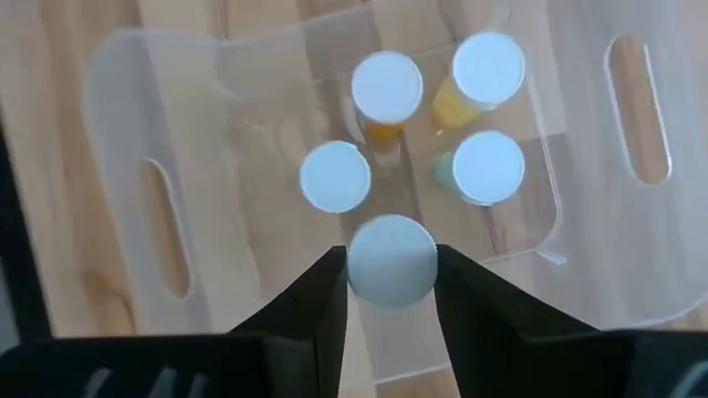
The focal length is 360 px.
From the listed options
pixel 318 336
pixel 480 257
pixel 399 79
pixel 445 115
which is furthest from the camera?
pixel 480 257

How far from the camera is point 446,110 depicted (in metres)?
0.171

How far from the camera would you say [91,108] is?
20.3 centimetres

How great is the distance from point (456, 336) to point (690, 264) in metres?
0.193

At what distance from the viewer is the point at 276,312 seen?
66mm

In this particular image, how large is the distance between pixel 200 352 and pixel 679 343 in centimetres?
4.7

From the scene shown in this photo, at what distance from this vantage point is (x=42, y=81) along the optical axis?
0.668 ft

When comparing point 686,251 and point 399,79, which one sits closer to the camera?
point 399,79

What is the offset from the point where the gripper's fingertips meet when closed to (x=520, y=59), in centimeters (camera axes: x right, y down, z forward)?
(4.7, -6.9, 2.0)

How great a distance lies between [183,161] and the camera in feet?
0.667

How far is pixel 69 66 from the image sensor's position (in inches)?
7.98

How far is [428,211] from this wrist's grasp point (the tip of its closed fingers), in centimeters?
9.4

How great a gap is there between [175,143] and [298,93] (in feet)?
0.249

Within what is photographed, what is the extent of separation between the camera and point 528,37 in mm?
192

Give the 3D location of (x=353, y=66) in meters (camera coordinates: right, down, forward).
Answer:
(-0.004, -0.072, 0.196)

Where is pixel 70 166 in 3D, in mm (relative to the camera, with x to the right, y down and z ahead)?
(-169, -18, 206)

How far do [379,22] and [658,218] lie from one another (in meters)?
0.187

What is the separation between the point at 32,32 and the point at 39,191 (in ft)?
0.298

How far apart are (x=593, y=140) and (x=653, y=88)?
41mm

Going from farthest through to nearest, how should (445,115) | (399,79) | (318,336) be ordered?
(445,115) > (399,79) > (318,336)

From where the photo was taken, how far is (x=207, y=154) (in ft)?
0.664

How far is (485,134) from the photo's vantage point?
0.130 m

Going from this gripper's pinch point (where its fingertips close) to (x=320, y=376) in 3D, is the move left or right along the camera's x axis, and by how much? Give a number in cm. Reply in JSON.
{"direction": "left", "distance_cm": 1.8}

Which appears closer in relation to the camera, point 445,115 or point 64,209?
point 445,115

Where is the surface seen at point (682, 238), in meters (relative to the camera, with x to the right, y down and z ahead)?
(0.176, 0.022, 0.194)

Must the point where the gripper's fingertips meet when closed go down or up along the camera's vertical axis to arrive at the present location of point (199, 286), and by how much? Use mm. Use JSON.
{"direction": "down", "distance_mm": 33}

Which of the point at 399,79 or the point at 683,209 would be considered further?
the point at 683,209
